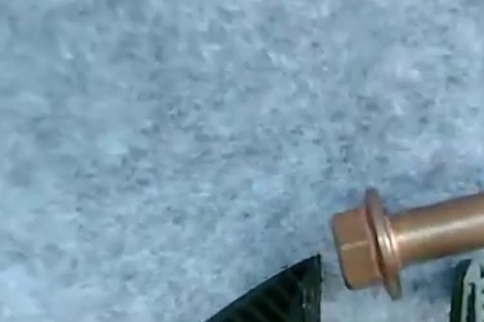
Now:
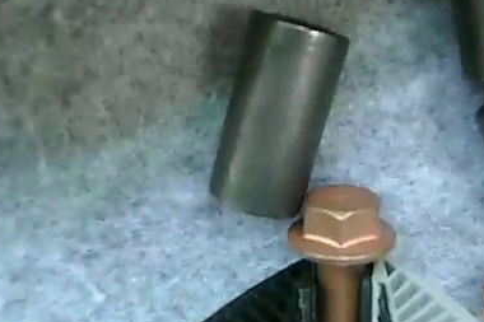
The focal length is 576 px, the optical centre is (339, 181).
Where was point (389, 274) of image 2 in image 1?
moved
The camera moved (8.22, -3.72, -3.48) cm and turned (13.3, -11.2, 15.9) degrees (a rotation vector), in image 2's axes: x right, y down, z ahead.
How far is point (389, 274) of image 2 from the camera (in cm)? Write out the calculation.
In image 1: it moved, so can't triangulate
Depth ~ 11.3 cm
